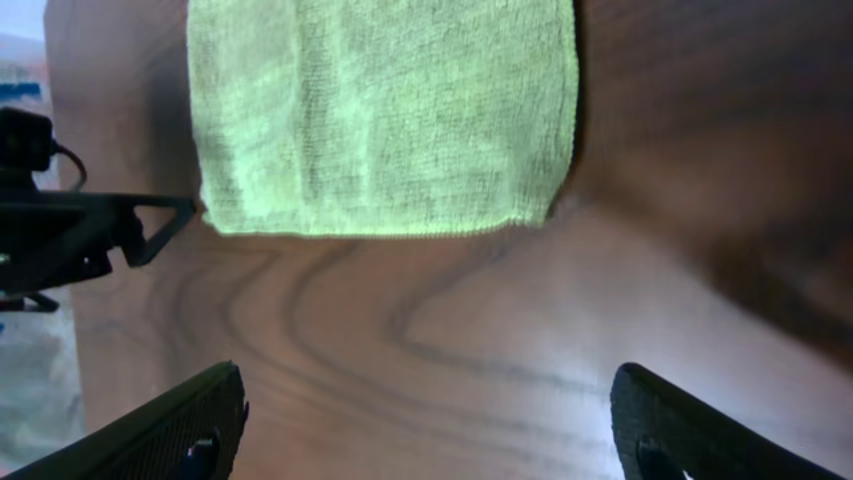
In the gripper's forward direction, the gap from the tips to the green cloth seen at column 383, row 107 measures 0.120 m.
The gripper's vertical error to the green cloth seen at column 383, row 107, expressed in its own frame, is 0.045 m up.
For alignment with the green cloth seen at column 383, row 107, the direction of travel is left.
